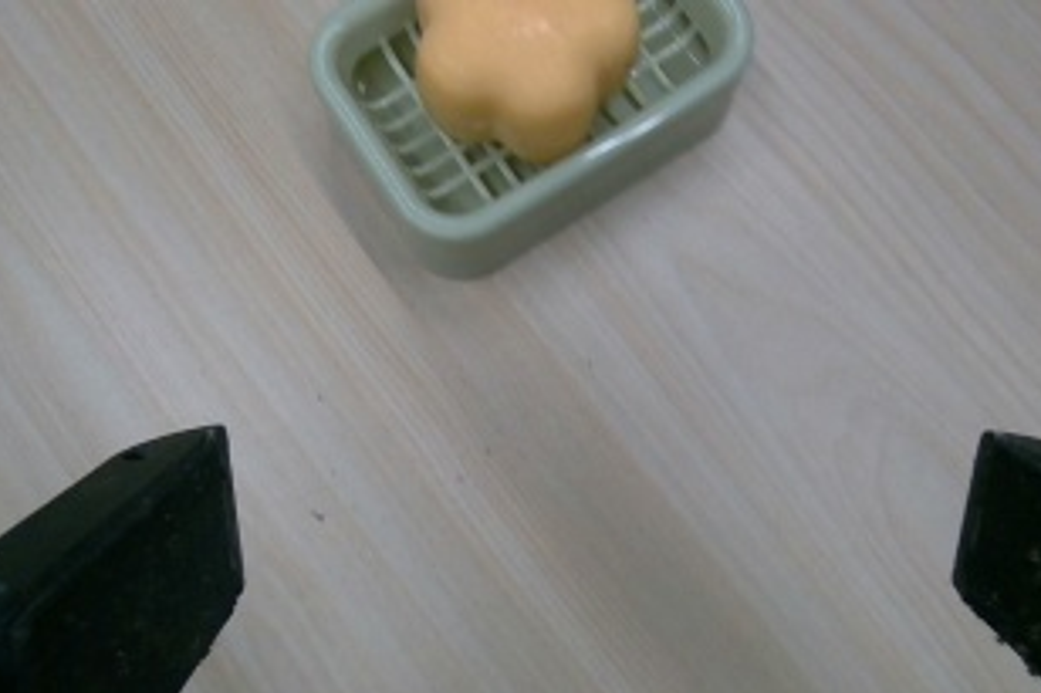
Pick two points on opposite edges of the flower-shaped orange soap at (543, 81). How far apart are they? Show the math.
Real span ≈ 5.8 cm
Endpoints: (417, 81), (623, 81)
Span in the image = 623 − 417 = 206 px
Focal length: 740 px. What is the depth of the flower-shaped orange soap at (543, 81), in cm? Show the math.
Depth = focal length × real span / span in the image = 740 × 5.8 / 206 = 20.8 cm
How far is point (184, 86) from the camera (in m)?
0.250
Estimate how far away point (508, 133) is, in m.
0.207
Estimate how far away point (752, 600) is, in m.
0.226
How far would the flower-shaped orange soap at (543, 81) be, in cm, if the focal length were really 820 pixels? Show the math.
Depth = focal length × real span / span in the image = 820 × 5.8 / 206 = 23.1 cm
